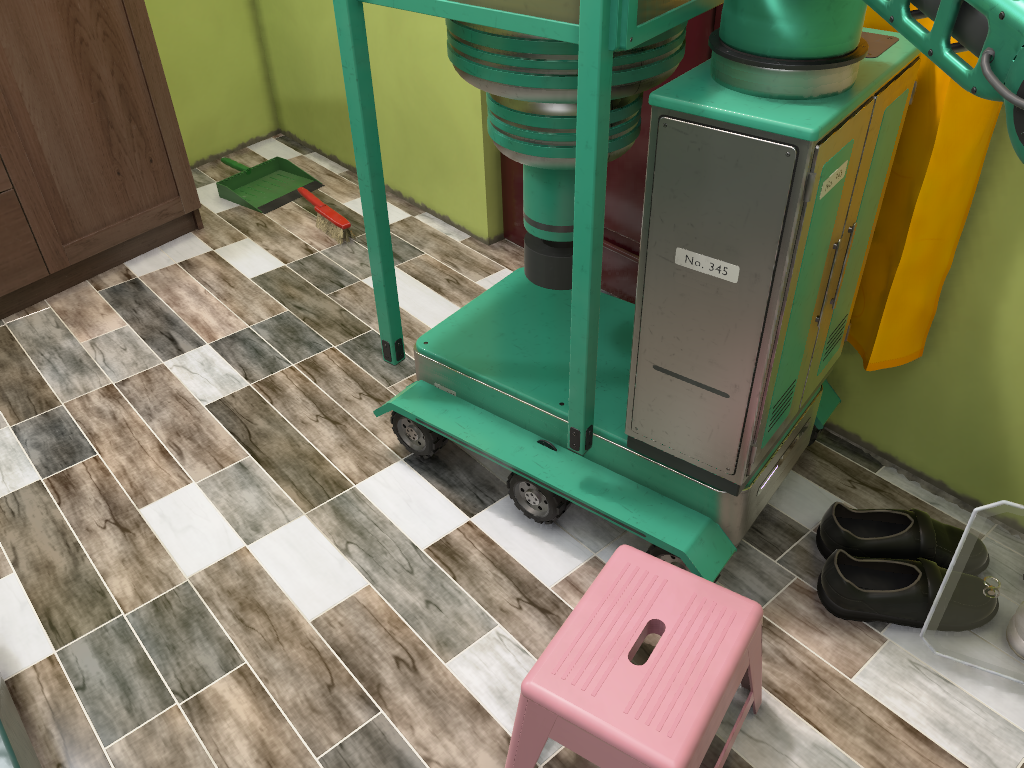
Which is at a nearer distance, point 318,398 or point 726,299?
point 726,299

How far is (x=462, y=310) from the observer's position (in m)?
1.65

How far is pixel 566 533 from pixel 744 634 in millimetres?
480

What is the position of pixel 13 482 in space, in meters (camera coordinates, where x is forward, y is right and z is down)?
(1.629, -0.961, 0.190)

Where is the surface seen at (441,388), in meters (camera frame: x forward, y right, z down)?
(1.571, -0.131, 0.008)

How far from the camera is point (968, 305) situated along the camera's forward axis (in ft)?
4.42

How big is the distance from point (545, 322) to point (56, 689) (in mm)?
1004

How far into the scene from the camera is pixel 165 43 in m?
2.58

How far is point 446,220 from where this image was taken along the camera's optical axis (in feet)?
7.99

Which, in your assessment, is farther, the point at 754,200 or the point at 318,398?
the point at 318,398

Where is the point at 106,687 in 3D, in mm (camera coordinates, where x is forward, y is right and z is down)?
(1267, -608, 455)

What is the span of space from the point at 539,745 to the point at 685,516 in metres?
0.44

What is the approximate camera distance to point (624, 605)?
108.2 cm

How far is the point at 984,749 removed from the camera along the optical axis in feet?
3.77

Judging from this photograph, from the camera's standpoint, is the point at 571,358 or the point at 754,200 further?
the point at 571,358

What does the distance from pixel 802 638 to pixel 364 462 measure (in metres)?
0.84

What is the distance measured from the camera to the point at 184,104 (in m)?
2.70

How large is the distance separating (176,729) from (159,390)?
0.85 metres

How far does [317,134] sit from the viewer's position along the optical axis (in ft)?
9.28

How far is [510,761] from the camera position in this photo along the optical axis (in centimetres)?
108.4

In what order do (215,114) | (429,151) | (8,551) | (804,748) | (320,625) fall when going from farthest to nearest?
(215,114), (429,151), (8,551), (320,625), (804,748)

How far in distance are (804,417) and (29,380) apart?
5.389ft

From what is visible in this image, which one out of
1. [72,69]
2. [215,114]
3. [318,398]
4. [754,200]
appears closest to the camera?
[754,200]
